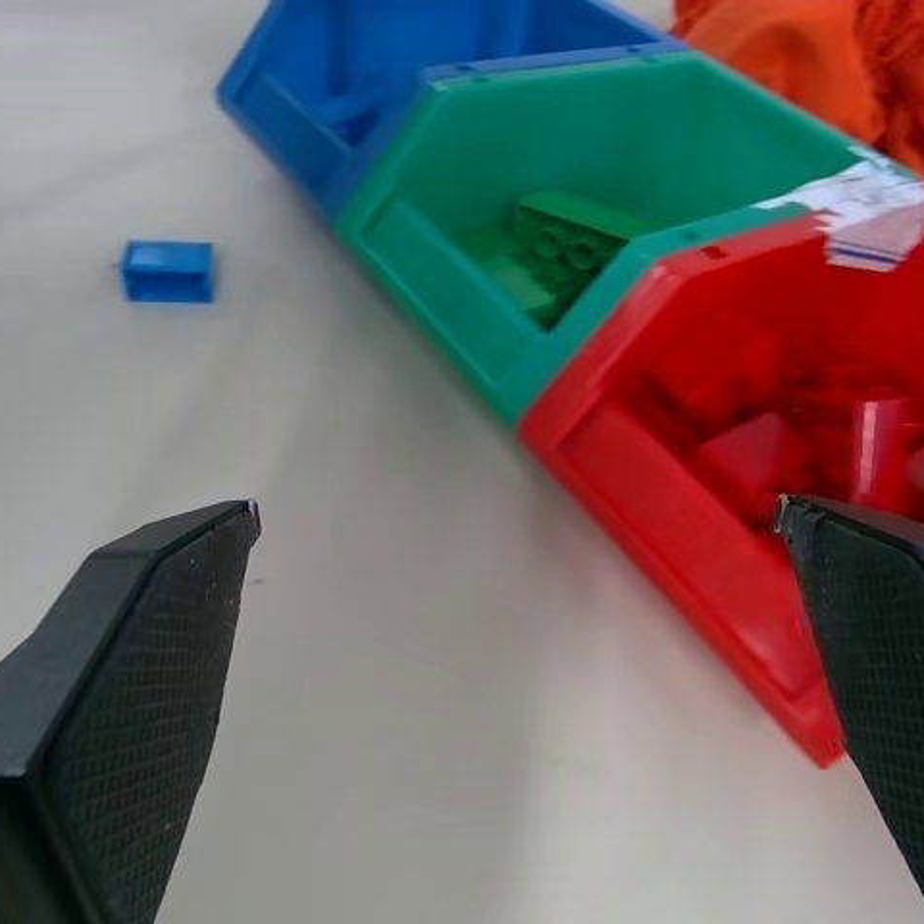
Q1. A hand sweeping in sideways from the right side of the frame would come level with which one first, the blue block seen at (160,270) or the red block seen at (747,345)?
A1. the red block

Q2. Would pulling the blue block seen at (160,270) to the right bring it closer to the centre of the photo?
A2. yes

